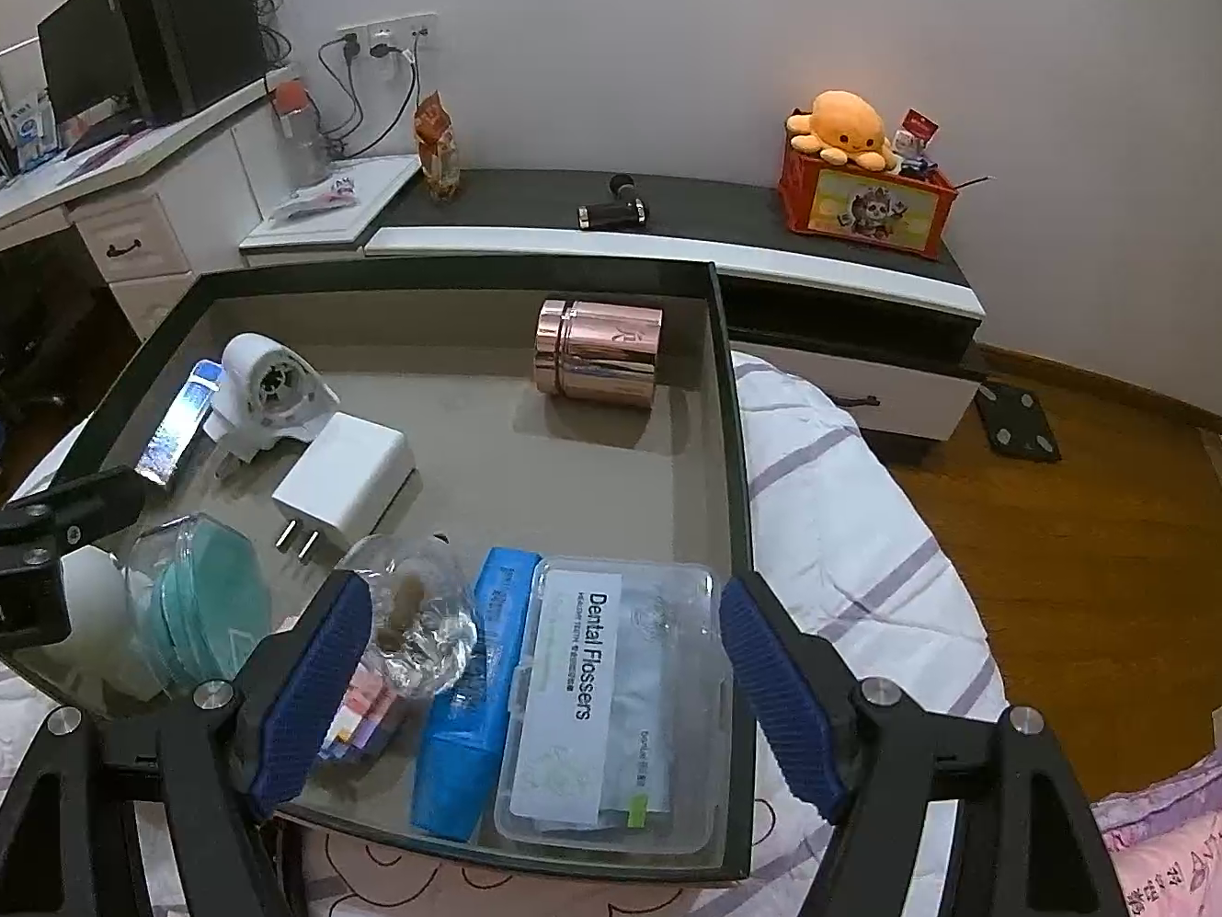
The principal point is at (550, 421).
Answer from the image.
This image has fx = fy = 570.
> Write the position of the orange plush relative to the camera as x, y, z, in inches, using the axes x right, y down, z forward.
(20.5, -20.9, 30.9)
